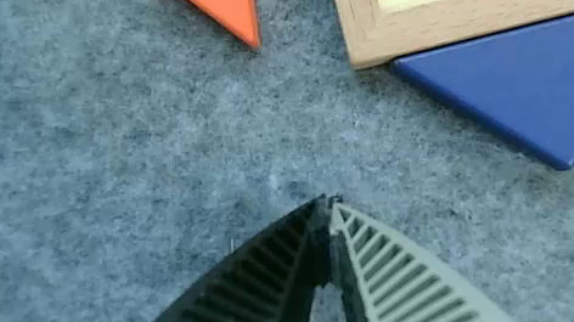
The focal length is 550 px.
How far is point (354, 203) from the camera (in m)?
0.132
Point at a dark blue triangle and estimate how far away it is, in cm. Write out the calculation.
Location: (536, 78)
Opposite edges: (529, 26), (564, 169)
Size in the image = √((564 - 529)² + (169 - 26)²) = 147 px
Real size ≈ 3.3 cm
Depth = focal length · real size / size in the image = 550 · 3.3 / 147 = 12.3 cm
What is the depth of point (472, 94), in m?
0.124
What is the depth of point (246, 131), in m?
0.134
